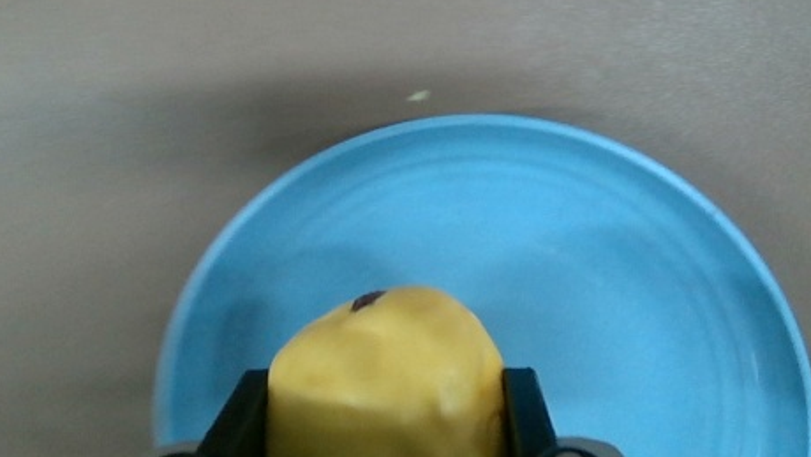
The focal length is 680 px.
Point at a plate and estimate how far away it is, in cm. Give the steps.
Location: (609, 281)
Edge pixels: (200, 262), (801, 338)
Size in the image = sqrt((801 - 200)**2 + (338 - 262)**2) = 606 px
Physical size ~ 17.7 cm
Distance = focal length * physical size / size in the image = 680 * 17.7 / 606 = 19.9 cm
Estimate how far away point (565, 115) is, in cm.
21.4
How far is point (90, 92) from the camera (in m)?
0.226
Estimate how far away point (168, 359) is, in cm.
20.8
